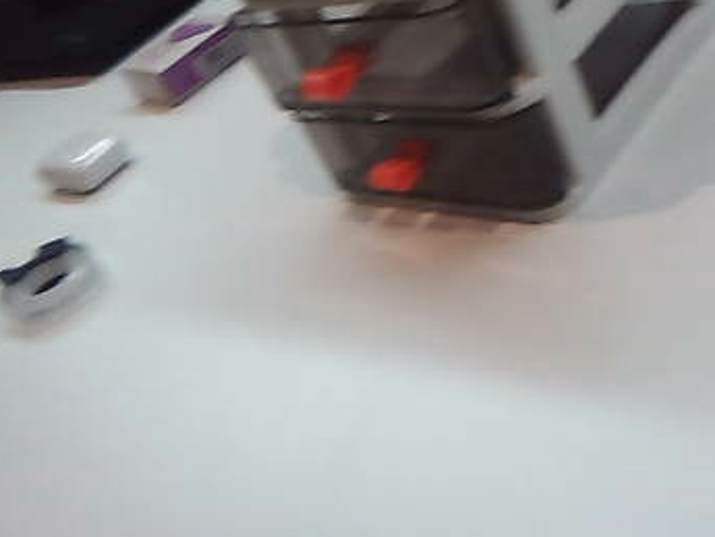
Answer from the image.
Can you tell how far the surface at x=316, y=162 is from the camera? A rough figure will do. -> Approx. 486 millimeters.
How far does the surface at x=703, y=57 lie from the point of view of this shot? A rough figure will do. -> Approx. 407 millimeters.
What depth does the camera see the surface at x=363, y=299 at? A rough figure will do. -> Approx. 374 millimeters.
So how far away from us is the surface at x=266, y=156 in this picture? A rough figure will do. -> Approx. 516 millimeters.
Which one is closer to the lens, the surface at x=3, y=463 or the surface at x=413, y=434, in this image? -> The surface at x=413, y=434.
